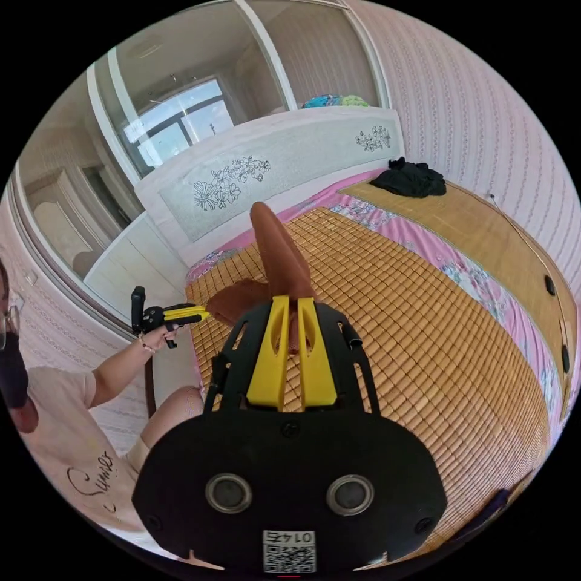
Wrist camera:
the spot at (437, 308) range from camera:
12 inches
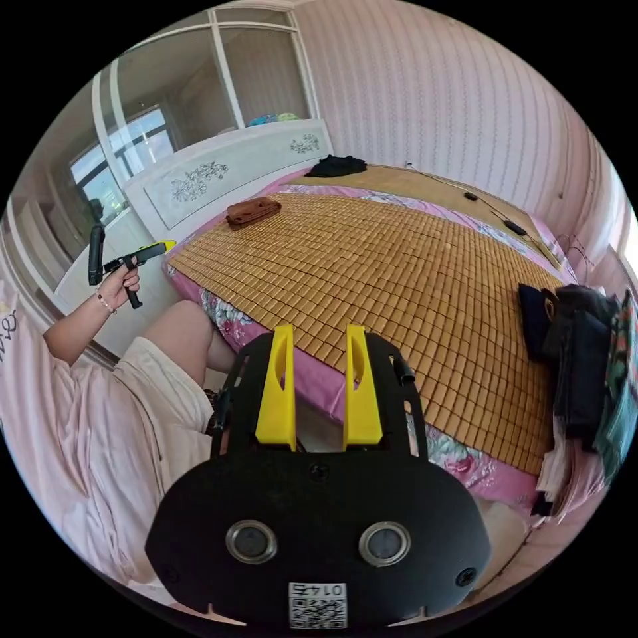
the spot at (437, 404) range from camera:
10 inches
